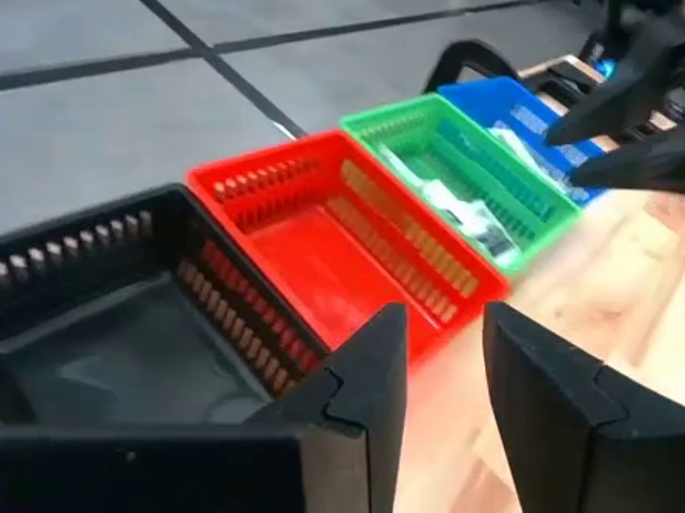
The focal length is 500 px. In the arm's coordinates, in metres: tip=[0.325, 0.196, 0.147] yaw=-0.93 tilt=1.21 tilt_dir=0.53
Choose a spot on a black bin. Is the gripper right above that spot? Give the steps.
Black bin: at (77, 321)
Spot straight below the gripper: below the picture
Error right in the picture ≈ -0.131 m
Error up in the picture ≈ 0.082 m
Picture right, in the arm's axes = (cos(yaw), sin(yaw)) = (cos(-0.93), sin(-0.93)) = (0.598, -0.802)
Picture up, in the arm's axes = (-sin(yaw), cos(yaw)) = (0.802, 0.598)
Move = error right × picture right + error up × picture up = -0.131 × (0.598, -0.802) + 0.082 × (0.802, 0.598) = (-0.013, 0.154) m
Goal = tip + move = (0.325, 0.196) + (-0.013, 0.154) = (0.312, 0.350) m
Length of the move = √((-0.013)² + 0.154²) = 0.155 m
Lined up (within 0.02 m)? 0.155 ≥ 0.02, so no
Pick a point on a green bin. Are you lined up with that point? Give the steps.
Green bin: at (469, 191)
Spot straight below the gripper: below the picture
Error right in the picture ≈ 0.086 m
Error up in the picture ≈ 0.265 m
Picture right, in the arm's axes = (cos(yaw), sin(yaw)) = (cos(-0.93), sin(-0.93)) = (0.598, -0.802)
Picture up, in the arm's axes = (-sin(yaw), cos(yaw)) = (0.802, 0.598)
Move = error right × picture right + error up × picture up = 0.086 × (0.598, -0.802) + 0.265 × (0.802, 0.598) = (0.264, 0.089) m
Goal = tip + move = (0.325, 0.196) + (0.264, 0.089) = (0.589, 0.285) m
Length of the move = √(0.264² + 0.089²) = 0.279 m
Lined up (within 0.02 m)? 0.279 ≥ 0.02, so no
